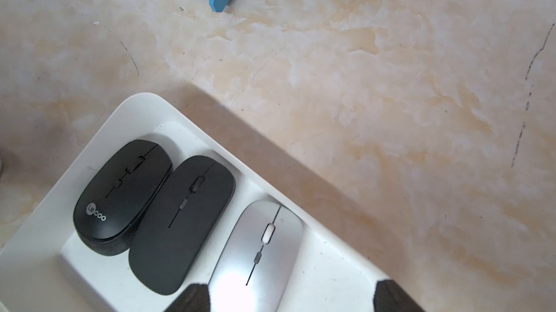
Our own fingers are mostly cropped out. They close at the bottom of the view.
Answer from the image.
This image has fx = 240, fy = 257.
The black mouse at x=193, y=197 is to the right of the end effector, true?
no
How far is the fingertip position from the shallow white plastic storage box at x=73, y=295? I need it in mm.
roughly 235 millimetres
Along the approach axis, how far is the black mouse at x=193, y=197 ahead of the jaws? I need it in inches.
roughly 4.1 inches
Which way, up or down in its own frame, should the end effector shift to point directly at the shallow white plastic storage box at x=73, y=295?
down
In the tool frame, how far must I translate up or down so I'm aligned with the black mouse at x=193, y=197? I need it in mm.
25 millimetres down
